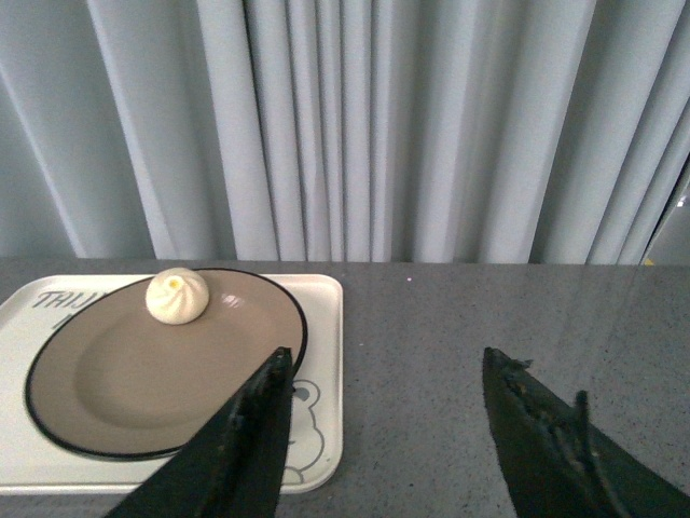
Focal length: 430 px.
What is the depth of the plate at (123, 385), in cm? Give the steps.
Physical size ≈ 22.3 cm
Opposite edges: (47, 435), (272, 283)
Apparent size = √((272 − 47)² + (435 − 283)²) = 272 px
Depth = focal length × physical size ÷ apparent size = 430 × 22.3 ÷ 272 = 35.3 cm
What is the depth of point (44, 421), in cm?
29.3
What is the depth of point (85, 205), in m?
0.53
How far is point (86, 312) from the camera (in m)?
0.41
